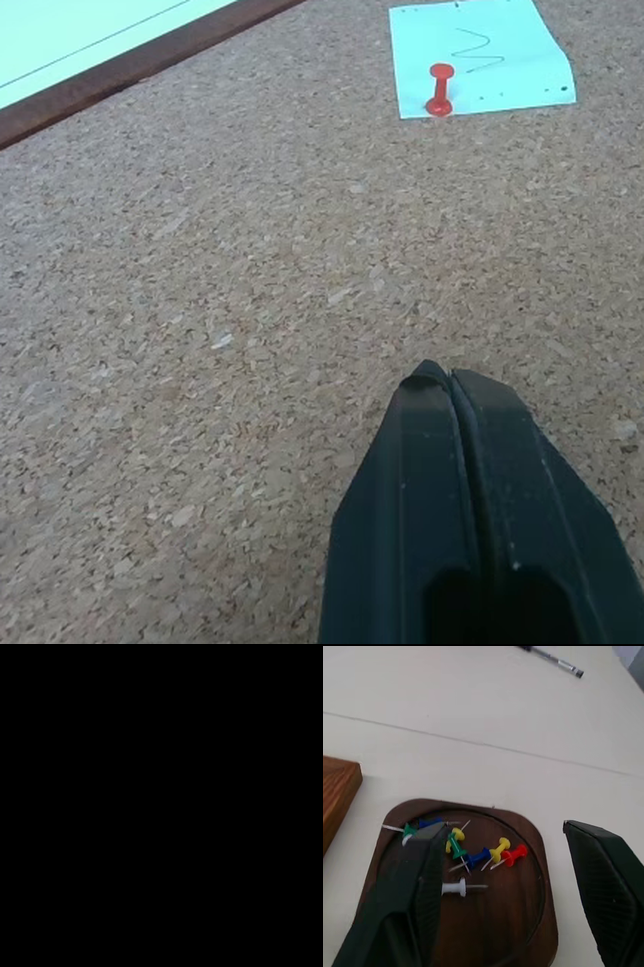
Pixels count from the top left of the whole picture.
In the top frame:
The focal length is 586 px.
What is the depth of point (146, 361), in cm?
11.5
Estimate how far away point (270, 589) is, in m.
0.087
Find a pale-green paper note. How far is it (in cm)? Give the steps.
Pixel: (482, 56)
Opposite edges: (392, 65), (560, 46)
Span in pixels = sqrt((560 - 392)**2 + (65 - 46)**2) = 169 px
Real span ~ 5.4 cm
Distance from the camera = focal length * real span / span in pixels = 586 * 5.4 / 169 = 18.7 cm
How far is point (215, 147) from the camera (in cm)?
16.0
